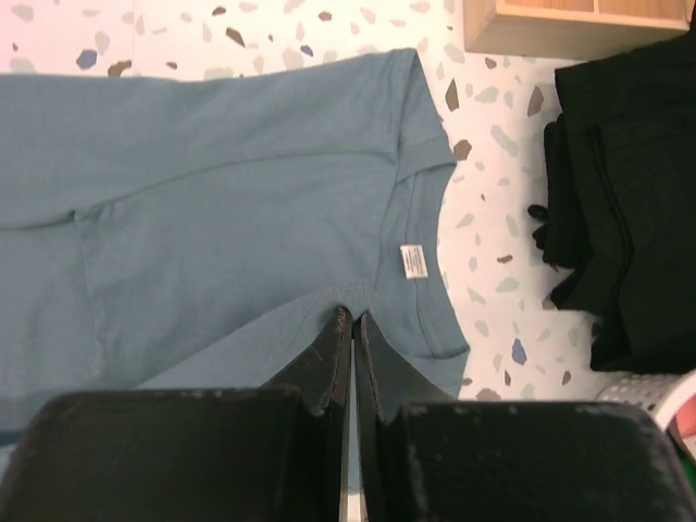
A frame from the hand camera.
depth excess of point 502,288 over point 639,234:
0.05 m
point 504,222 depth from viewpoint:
0.35 m
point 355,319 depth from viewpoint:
0.13 m
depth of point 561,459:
0.03 m
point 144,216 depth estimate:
0.31 m
